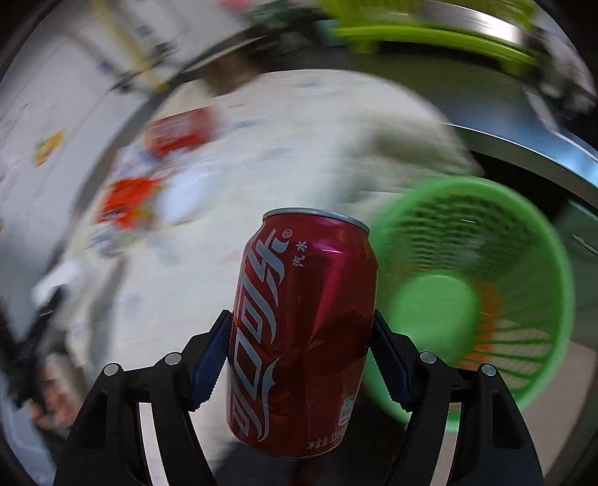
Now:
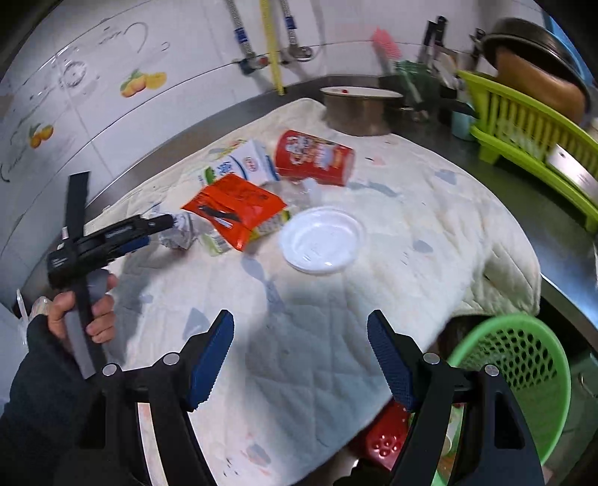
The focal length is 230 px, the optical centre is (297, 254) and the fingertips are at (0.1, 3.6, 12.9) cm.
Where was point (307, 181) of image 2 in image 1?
[177, 153]
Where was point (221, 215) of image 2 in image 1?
[117, 212]
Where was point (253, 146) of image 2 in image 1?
[132, 148]
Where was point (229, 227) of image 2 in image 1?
[124, 217]
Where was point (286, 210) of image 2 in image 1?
[156, 185]
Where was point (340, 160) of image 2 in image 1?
[198, 121]
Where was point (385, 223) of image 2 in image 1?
[248, 150]
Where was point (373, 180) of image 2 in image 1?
[238, 121]
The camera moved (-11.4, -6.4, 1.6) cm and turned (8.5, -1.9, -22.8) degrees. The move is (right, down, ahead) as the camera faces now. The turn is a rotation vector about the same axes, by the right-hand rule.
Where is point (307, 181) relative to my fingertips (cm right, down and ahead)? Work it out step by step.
In image 1: (177, 153)
Lens distortion: too large to triangulate
Depth by eye ~ 28.3 cm
Right of the camera ~ 1.2 cm
Down from the camera ~ -9.2 cm
Offset = (right, down, depth) - fingertips = (1.2, -9.2, 28.3) - (0.1, 3.6, 12.9) = (1.1, -12.8, 15.4) cm
Would closing now pinch that exact spot? no
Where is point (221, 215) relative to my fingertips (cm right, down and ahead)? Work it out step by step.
In image 1: (117, 212)
Lens distortion: too large to triangulate
Depth by eye ~ 22.4 cm
Right of the camera ~ -7.8 cm
Down from the camera ~ -4.0 cm
Offset = (right, down, depth) - fingertips = (-7.8, -4.0, 22.4) - (0.1, 3.6, 12.9) = (-7.9, -7.6, 9.5) cm
Would closing now pinch that exact spot? no
